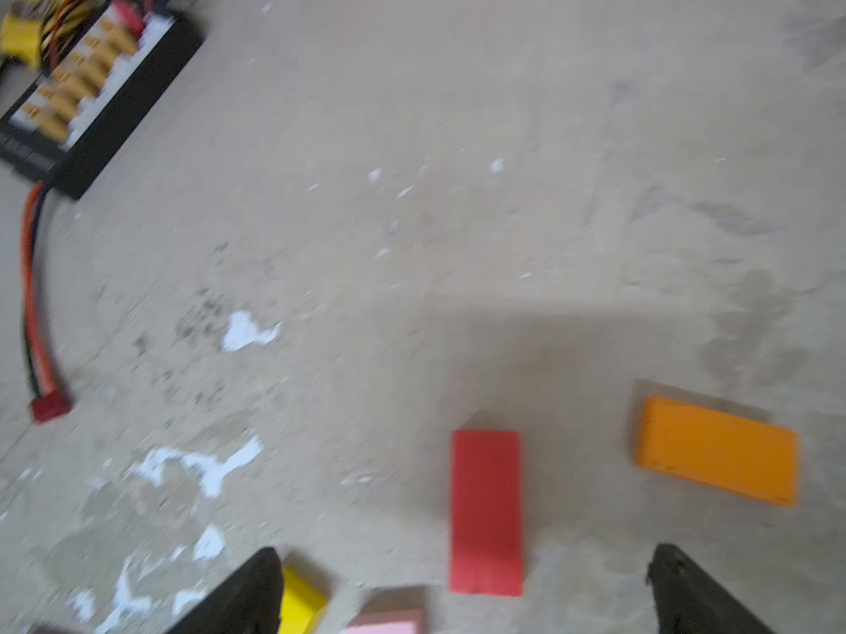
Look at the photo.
Q1. If I add a logo on one half, which half keeps it off the orange brick at (720, 449), right or left?
A1. left

Q2. Swinging the camera left or right would put the orange brick at (720, 449) closer to the centre of view. Which is it?
A2. right

